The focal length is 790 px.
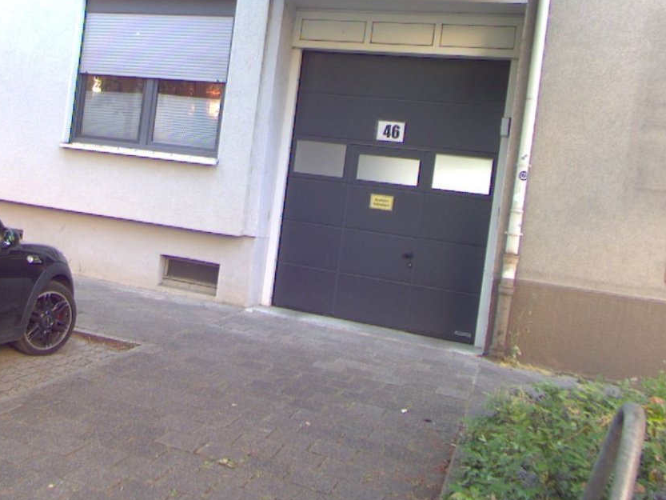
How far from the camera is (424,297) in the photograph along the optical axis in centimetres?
934

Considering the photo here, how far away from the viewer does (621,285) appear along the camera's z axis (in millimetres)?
8264

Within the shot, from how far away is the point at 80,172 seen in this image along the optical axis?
9.53 metres

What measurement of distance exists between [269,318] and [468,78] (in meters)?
3.38

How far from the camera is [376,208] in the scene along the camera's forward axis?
9.46m

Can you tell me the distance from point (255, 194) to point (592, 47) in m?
3.72

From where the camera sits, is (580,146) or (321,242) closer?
(580,146)

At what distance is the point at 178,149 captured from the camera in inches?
368

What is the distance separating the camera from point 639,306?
8.19m

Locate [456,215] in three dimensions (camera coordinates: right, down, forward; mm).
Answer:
(1329, -381, 9251)

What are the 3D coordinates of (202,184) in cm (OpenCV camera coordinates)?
(-152, -73, 915)

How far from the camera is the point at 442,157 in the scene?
9.30m

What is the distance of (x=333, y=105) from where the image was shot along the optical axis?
950 cm

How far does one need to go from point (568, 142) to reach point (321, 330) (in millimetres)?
3051

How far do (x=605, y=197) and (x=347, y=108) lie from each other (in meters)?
2.91

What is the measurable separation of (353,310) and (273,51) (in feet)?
9.97

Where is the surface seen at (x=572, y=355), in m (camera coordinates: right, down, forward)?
(2.25, 0.97, 8.34)

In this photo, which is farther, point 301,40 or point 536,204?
point 301,40

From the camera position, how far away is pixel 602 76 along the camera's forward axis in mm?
8275

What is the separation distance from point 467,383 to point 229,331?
7.46 ft

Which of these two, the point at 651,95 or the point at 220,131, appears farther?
the point at 220,131
